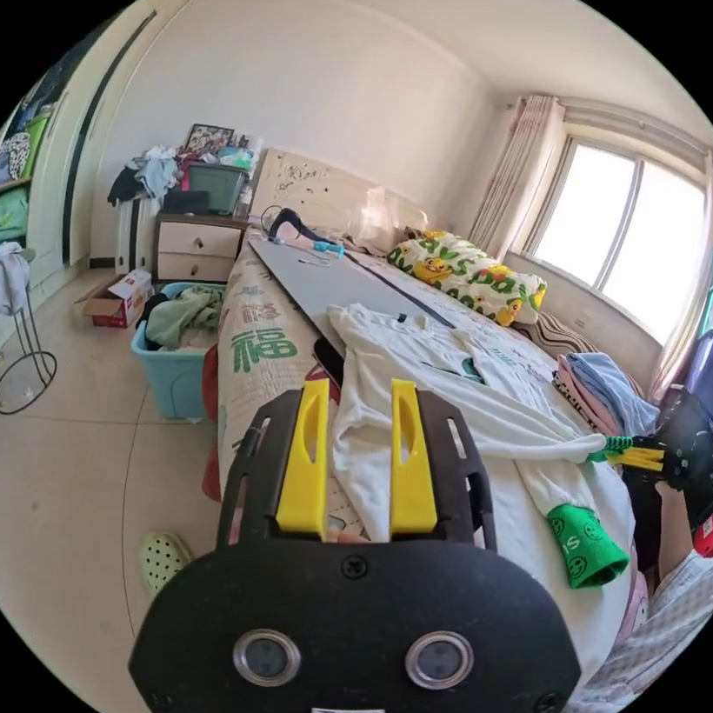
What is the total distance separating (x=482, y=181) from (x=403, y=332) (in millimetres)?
3038

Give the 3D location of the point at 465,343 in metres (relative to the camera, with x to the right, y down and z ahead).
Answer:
(0.324, -0.041, 0.684)

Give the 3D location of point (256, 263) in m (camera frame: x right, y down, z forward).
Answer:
(-0.391, -0.365, 0.874)

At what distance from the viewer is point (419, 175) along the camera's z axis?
2.352 metres

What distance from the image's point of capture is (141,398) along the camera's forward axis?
0.775 m

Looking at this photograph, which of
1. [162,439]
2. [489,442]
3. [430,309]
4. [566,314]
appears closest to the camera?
[489,442]

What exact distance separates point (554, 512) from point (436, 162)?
3354 mm

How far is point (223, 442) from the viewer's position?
262mm

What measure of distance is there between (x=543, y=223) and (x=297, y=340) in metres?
3.070

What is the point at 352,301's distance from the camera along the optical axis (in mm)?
717

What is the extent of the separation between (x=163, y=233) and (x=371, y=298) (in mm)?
1613

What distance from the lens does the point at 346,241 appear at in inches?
79.76

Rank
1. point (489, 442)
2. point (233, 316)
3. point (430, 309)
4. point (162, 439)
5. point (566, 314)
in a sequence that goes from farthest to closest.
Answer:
1. point (566, 314)
2. point (430, 309)
3. point (162, 439)
4. point (233, 316)
5. point (489, 442)

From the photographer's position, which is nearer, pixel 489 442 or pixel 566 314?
pixel 489 442

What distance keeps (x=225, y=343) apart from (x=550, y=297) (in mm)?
2566

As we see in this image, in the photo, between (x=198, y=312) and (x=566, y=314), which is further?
(x=566, y=314)

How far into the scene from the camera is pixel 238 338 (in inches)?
16.60

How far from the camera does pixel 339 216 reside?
7.410 feet

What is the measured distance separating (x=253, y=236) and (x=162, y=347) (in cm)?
94.6

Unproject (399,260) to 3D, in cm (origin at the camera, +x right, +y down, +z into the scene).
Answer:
(35.8, -81.1, 195.4)

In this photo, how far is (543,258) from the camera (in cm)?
209.8

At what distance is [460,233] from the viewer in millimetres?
2659

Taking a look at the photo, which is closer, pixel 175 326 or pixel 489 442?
pixel 489 442
